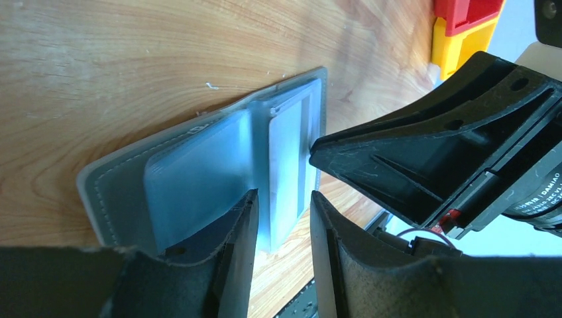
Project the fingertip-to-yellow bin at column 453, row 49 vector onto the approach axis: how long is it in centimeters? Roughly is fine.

~33 centimeters

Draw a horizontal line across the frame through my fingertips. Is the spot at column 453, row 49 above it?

yes

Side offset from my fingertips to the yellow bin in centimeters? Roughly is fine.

26 centimeters right

